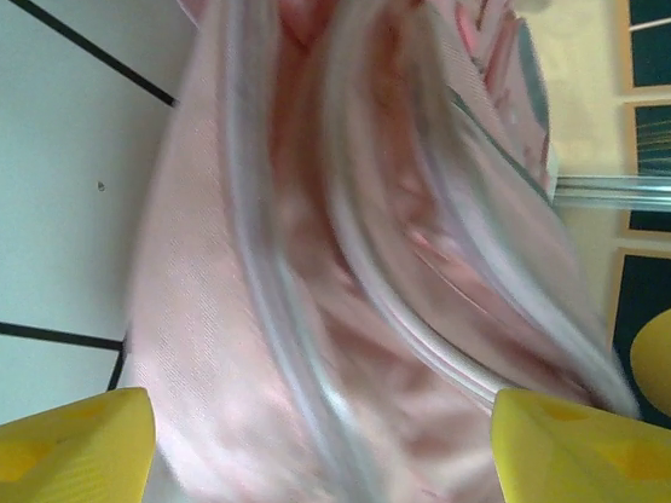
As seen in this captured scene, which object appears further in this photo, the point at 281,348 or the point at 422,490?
the point at 422,490

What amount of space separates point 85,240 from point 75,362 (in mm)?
45

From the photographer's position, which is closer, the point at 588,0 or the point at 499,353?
the point at 499,353

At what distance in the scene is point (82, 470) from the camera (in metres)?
0.066

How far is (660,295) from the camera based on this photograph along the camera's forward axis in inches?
29.67

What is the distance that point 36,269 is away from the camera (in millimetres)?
155

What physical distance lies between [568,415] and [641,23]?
1.786ft

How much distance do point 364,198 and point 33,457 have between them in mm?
108

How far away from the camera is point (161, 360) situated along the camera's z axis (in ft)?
0.492

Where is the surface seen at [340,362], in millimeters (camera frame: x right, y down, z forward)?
(1, 33, 146)

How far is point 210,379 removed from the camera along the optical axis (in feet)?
0.482

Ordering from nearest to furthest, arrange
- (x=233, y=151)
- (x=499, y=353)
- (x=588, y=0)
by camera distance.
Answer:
(x=233, y=151) → (x=499, y=353) → (x=588, y=0)

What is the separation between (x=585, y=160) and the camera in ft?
2.533

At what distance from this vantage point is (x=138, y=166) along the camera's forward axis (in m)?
0.182

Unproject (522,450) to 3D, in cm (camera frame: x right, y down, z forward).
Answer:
(3.2, 3.4, 8.5)

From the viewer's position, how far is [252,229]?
135mm

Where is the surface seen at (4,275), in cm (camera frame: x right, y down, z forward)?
(-10.6, 0.8, 14.7)

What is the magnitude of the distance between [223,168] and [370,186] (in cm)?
4.7

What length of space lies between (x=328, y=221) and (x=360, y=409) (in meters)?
0.058

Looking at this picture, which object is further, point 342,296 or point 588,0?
point 588,0

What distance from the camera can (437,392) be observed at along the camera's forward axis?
0.160 m

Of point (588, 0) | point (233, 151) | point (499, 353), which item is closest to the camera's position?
point (233, 151)

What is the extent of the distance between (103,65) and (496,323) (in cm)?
16.6
